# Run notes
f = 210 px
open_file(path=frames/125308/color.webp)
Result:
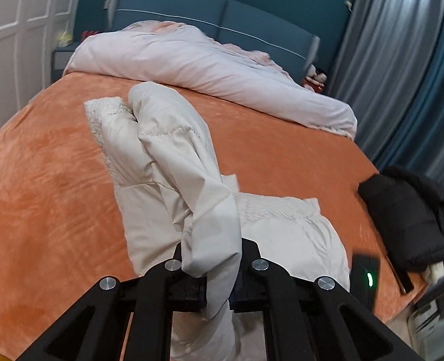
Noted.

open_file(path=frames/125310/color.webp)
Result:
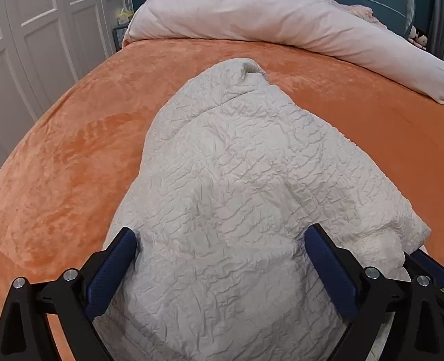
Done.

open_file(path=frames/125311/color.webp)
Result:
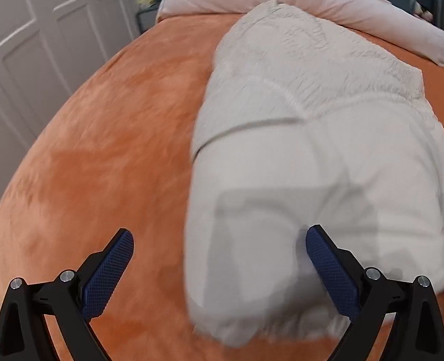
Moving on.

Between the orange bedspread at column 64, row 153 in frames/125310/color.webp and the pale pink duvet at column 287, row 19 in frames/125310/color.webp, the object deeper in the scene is the pale pink duvet.
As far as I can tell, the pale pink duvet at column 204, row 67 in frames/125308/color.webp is 88.3 centimeters from the camera.
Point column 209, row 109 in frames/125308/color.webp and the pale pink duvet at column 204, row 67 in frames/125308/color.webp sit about 23.9 centimeters from each other.
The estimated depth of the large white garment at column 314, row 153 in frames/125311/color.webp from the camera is 10.4 centimeters.
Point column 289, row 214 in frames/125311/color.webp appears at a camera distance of 9.7 centimeters.
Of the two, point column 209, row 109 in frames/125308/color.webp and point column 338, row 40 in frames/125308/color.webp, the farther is point column 338, row 40 in frames/125308/color.webp.
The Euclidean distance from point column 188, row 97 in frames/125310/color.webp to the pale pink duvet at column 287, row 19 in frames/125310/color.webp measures 62.6 centimeters.
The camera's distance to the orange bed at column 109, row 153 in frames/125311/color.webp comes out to 27.1 centimeters.
